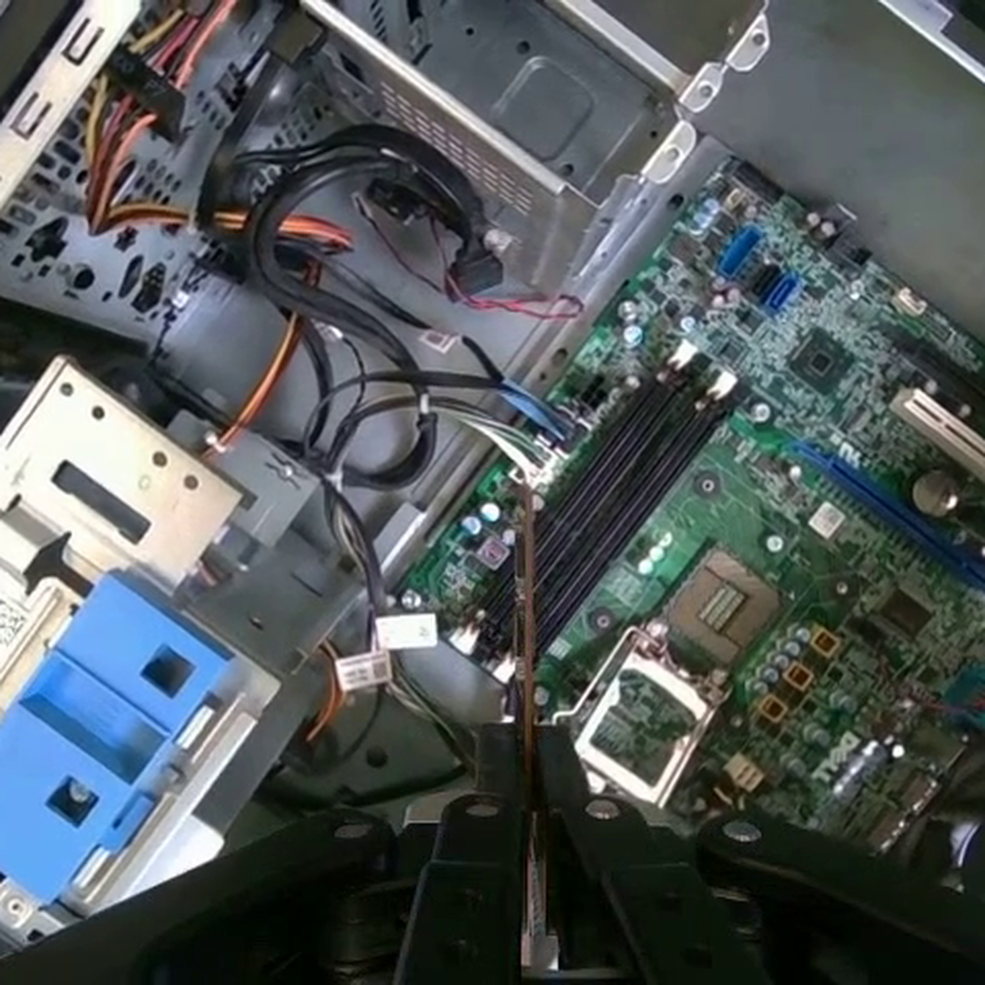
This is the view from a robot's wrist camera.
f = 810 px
Checking: how far is the motherboard from my camera right now?
a. 10 cm
b. 19 cm
c. 35 cm
d. 6 cm
c
Am I right that the square processor socket @ [723, 606] is wider than 8.3 cm?
a. Yes
b. No
b
Please report the distance between the lens and the square processor socket @ [723, 606].
a. 19 cm
b. 36 cm
b
